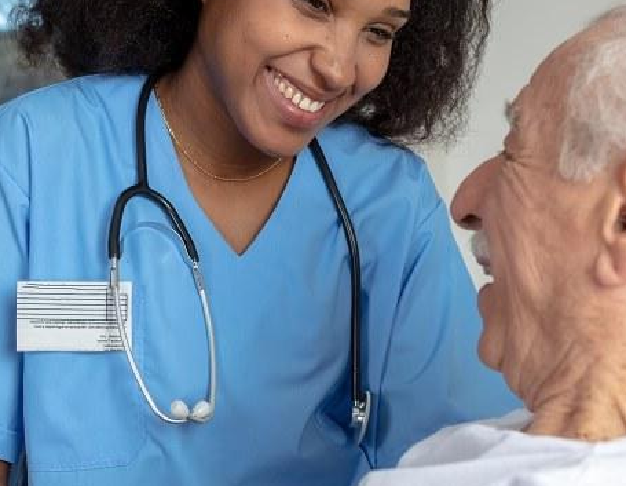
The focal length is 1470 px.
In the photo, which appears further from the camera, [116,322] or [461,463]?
[116,322]

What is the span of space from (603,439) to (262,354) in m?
0.56

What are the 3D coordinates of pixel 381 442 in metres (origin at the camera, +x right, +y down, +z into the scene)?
(0.07, 0.20, 1.49)

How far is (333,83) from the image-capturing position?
142 cm

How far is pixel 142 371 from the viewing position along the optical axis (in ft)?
4.65

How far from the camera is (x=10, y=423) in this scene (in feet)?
4.52

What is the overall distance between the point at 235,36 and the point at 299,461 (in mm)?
418

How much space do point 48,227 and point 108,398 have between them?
17 cm

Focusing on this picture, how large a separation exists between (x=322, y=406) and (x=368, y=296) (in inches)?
4.9

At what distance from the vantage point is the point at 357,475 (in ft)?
4.90

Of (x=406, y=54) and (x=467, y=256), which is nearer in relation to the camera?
(x=406, y=54)

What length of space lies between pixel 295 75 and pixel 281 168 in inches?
6.5

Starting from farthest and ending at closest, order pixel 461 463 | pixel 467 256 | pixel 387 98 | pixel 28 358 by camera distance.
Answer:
pixel 467 256 > pixel 387 98 > pixel 28 358 > pixel 461 463

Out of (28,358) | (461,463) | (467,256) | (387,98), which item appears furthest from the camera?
(467,256)

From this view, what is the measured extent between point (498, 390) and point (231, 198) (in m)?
0.34

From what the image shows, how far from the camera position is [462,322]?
1.54 metres

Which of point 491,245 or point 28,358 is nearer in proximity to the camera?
point 491,245

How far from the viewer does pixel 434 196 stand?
1.58m

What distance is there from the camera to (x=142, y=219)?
1.44 meters

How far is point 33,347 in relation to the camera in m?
1.36

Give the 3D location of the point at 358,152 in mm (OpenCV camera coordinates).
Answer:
(49, -98, 1595)

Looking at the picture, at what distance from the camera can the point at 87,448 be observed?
1.37m

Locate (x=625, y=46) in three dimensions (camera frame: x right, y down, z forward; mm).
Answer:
(208, -131, 978)
